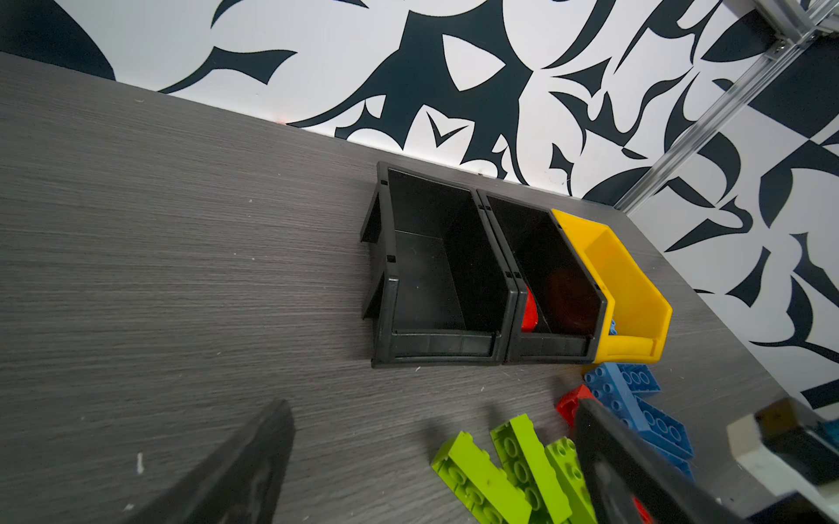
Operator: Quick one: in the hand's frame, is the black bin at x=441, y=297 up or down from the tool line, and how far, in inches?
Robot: 4.1 inches down
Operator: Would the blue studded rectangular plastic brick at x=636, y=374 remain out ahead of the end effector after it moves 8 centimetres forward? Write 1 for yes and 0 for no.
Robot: 1
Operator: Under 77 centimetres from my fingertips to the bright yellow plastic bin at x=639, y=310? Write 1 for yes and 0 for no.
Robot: 1
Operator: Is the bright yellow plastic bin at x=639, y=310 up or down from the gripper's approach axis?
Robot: down
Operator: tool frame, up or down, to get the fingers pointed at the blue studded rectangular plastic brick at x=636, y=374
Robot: down
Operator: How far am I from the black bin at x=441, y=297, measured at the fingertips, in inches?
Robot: 9.3 inches
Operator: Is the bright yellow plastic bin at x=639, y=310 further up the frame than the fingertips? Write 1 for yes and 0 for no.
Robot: 1
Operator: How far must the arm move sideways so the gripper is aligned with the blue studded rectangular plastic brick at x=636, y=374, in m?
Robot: 0.243 metres right
